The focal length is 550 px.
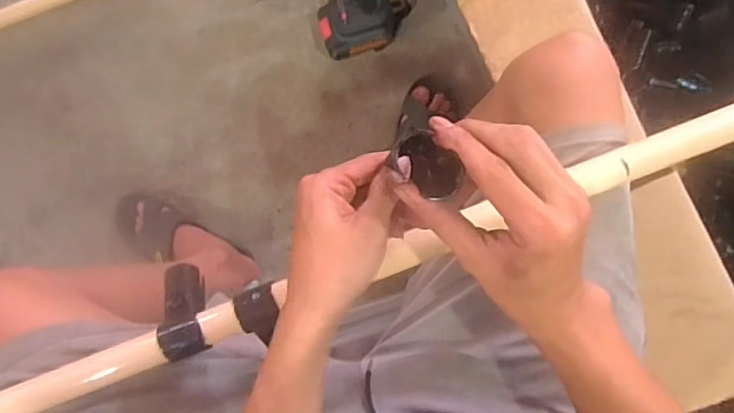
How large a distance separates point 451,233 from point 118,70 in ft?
2.690

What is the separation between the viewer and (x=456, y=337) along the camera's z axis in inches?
18.59

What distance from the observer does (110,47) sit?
953mm

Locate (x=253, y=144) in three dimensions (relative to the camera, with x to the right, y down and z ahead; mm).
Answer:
(-194, -104, 943)

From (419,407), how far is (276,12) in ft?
2.397

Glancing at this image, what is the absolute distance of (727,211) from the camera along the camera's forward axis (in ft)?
2.486

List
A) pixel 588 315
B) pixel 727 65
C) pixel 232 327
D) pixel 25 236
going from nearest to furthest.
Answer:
pixel 588 315 → pixel 232 327 → pixel 727 65 → pixel 25 236

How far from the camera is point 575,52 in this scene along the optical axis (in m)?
0.468

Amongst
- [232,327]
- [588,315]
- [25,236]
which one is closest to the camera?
[588,315]

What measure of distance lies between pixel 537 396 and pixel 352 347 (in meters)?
0.246

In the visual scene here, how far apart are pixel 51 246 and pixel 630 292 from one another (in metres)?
0.871

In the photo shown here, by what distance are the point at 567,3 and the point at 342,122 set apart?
407 millimetres

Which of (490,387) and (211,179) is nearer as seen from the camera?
(490,387)

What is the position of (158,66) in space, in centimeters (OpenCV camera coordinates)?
(-35.3, -23.5, 94.6)

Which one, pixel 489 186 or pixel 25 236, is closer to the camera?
pixel 489 186

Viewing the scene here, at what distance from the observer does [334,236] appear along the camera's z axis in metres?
0.340

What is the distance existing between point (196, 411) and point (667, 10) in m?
0.731

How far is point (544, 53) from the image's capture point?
1.542 ft

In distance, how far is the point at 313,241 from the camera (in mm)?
341

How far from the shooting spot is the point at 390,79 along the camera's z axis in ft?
3.067

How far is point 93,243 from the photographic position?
0.907 m

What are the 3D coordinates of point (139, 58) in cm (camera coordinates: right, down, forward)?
(-38.8, -25.0, 95.0)

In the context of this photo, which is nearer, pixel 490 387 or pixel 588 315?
pixel 588 315
